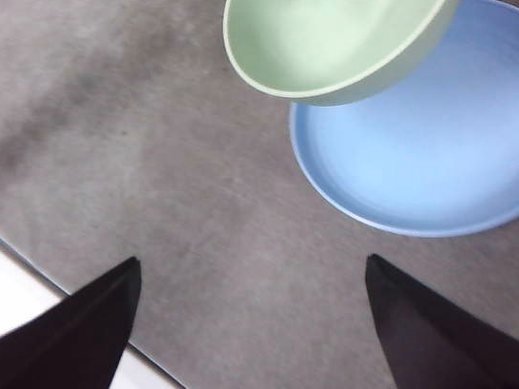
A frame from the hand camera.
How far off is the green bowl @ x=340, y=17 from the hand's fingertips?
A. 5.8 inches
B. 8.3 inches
B
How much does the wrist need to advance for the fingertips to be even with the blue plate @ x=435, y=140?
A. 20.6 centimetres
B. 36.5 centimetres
A
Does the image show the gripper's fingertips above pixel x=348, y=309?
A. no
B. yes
B
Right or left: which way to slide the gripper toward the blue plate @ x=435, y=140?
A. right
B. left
A
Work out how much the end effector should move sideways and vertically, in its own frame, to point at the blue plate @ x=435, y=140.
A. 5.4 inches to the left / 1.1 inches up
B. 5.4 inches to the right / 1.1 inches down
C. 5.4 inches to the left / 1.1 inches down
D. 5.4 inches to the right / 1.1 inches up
B
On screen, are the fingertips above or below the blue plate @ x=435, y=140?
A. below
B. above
A
